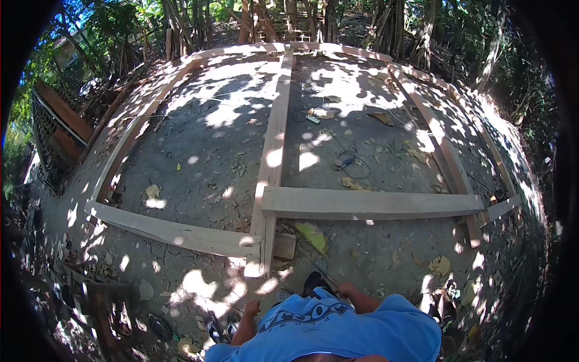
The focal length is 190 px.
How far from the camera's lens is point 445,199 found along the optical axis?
4.105ft

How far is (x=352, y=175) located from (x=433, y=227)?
1066mm

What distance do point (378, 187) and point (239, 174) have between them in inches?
55.23

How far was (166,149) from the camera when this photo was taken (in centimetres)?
198.5

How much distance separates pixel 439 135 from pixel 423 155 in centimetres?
36.4

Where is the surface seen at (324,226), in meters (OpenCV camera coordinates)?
(0.327, 0.399, 1.519)

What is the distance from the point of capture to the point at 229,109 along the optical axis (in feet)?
7.550

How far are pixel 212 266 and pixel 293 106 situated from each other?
2073mm

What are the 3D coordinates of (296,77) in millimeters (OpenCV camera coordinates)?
(180, -1735, 2797)

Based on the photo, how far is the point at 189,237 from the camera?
1.188 metres

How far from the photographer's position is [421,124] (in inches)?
90.84

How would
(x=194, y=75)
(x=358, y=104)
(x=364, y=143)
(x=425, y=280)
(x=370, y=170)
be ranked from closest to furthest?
(x=425, y=280)
(x=370, y=170)
(x=364, y=143)
(x=358, y=104)
(x=194, y=75)

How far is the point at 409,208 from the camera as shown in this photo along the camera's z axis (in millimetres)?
1155

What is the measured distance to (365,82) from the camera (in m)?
2.885

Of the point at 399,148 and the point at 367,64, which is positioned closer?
the point at 399,148

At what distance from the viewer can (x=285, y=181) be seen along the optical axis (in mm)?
1726

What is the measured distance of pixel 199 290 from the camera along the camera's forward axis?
121.6 cm

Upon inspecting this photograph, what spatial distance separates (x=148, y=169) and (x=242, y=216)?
1413 mm

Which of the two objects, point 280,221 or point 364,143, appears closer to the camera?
point 280,221

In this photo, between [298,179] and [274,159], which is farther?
[298,179]

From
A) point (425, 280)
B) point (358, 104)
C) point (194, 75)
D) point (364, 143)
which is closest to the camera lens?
point (425, 280)

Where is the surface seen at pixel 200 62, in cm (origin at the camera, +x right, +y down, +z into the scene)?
(-189.4, -259.4, 318.2)

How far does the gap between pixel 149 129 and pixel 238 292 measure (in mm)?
2663
